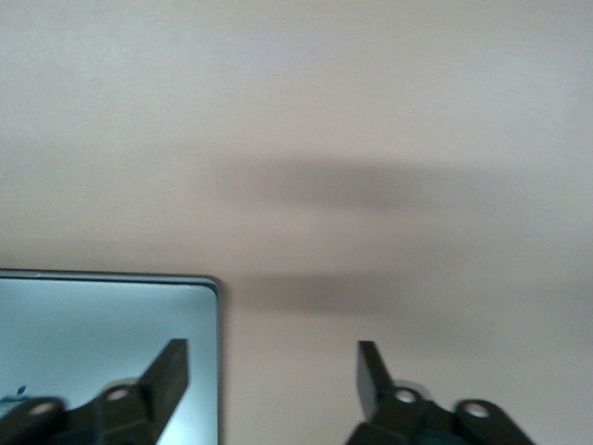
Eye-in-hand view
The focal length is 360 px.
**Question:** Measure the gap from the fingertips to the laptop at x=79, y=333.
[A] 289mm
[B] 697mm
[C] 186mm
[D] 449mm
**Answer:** [C] 186mm

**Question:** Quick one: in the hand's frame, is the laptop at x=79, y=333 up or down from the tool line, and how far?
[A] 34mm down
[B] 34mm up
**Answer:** [A] 34mm down

